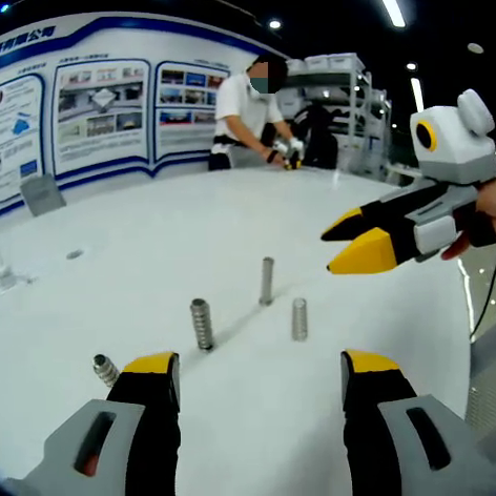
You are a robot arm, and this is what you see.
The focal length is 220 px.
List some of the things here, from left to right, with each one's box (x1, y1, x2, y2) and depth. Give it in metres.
metal bolt: [94, 354, 120, 388]; 0.108 m
metal bolt: [190, 298, 214, 352]; 0.169 m
metal bolt: [260, 257, 274, 306]; 0.231 m
white storage box: [276, 88, 305, 119]; 2.218 m
white storage box: [287, 59, 307, 74]; 1.888 m
metal bolt: [292, 298, 308, 342]; 0.219 m

